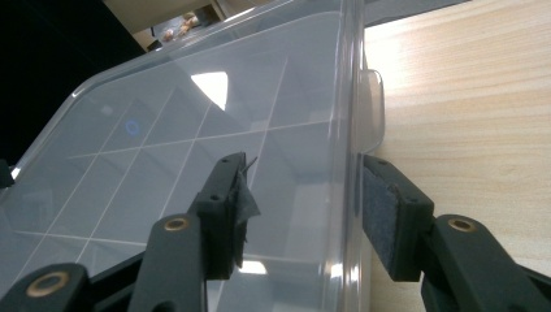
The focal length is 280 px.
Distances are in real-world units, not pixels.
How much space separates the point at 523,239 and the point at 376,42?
0.204 meters

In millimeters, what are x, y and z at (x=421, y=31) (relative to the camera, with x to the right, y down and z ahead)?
(134, -113, 257)

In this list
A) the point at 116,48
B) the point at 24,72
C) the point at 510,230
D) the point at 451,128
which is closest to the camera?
the point at 510,230

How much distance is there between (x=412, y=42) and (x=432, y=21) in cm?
2.9

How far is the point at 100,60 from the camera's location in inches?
45.25

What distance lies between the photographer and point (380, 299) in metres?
0.155

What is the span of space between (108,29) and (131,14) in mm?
200

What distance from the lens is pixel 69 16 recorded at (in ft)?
3.442

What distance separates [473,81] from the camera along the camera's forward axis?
20.6 centimetres

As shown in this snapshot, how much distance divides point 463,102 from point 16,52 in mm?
1299

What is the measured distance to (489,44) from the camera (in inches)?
8.61

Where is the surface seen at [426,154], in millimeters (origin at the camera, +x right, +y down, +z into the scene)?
(103, -1, 191)

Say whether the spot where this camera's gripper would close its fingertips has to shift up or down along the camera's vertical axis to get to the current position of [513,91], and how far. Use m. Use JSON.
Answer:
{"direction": "up", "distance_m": 0.050}

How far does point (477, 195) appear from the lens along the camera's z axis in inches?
6.46

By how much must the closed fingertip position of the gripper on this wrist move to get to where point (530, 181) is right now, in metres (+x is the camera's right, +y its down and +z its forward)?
(0.134, 0.008, 0.045)

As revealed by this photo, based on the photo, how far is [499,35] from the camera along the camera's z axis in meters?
0.219

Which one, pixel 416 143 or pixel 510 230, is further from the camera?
pixel 416 143

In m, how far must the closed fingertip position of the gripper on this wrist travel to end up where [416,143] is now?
0.126

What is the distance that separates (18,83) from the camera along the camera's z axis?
3.172ft

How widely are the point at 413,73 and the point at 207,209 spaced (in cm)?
22.5

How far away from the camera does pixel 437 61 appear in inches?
9.07

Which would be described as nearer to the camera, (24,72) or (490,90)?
(490,90)

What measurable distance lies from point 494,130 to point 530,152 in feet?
0.076

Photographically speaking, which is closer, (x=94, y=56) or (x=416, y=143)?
(x=416, y=143)

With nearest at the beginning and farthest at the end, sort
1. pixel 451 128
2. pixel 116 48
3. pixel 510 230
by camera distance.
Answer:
1. pixel 510 230
2. pixel 451 128
3. pixel 116 48

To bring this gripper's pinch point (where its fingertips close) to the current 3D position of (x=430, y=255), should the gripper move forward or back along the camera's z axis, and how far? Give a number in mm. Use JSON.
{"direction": "back", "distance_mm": 45}

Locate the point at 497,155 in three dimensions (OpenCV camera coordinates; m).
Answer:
(0.136, 0.000, 0.172)
